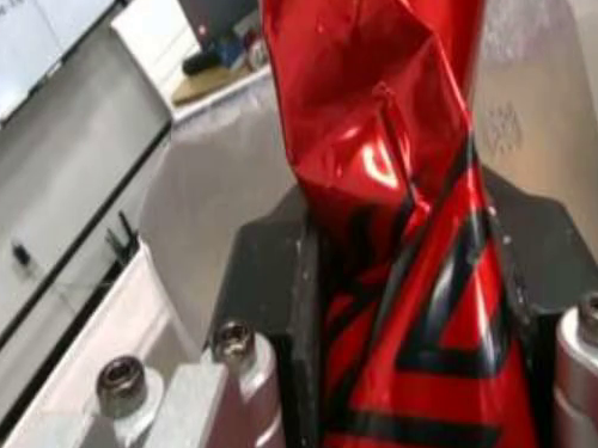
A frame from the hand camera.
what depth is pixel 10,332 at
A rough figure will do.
Depth: 2.6 metres.

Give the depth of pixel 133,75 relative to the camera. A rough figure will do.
I'd estimate 3.0 metres.

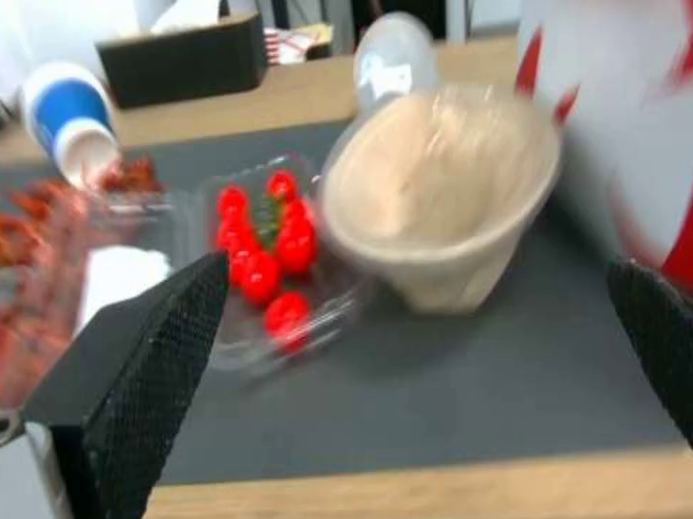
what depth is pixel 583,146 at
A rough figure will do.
Depth: 0.3 metres.

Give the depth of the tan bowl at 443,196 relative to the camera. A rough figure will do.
I'd estimate 0.4 metres.

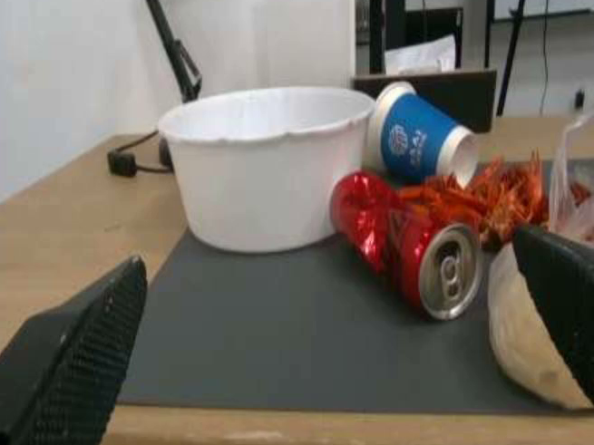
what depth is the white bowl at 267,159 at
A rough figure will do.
Depth: 0.4 metres.

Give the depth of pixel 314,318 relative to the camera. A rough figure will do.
I'd estimate 0.3 metres.

